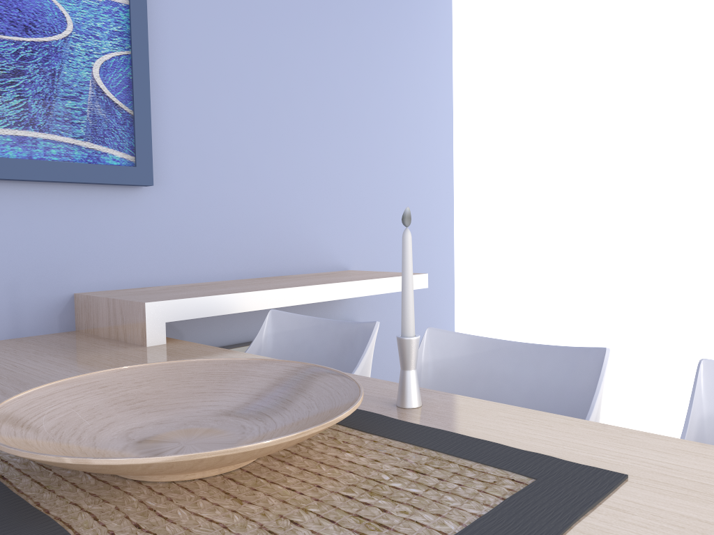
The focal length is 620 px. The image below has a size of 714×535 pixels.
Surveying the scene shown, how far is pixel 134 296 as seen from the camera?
73.6 inches

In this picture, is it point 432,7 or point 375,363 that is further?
point 432,7

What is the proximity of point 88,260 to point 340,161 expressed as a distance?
4.15 feet

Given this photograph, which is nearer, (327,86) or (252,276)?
(252,276)

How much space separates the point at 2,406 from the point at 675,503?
2.77 ft

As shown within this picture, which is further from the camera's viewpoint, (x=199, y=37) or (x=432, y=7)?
(x=432, y=7)

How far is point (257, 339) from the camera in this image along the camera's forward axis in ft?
6.08

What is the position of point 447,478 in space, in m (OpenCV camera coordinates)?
(0.11, 0.26, 0.76)

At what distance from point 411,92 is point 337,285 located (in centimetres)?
146

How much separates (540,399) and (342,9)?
7.17 ft

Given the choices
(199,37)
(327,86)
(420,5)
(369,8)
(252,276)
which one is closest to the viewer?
(199,37)

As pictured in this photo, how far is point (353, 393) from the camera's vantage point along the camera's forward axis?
0.88 m

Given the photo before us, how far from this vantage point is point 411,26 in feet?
10.6

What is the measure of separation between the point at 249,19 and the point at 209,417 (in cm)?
196

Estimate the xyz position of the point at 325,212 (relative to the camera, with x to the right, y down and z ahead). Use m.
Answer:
(-0.14, -0.25, 2.82)

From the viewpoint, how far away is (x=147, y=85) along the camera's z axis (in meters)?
2.09

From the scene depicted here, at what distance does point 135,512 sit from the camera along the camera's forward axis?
681 millimetres

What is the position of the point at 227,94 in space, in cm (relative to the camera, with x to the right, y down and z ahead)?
(-51, -68, 242)

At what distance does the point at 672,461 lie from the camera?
0.81 m

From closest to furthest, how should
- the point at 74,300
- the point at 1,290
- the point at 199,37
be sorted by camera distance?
the point at 1,290, the point at 74,300, the point at 199,37

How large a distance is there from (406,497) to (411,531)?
8 cm

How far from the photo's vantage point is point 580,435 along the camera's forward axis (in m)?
0.91

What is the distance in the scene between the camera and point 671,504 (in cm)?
68
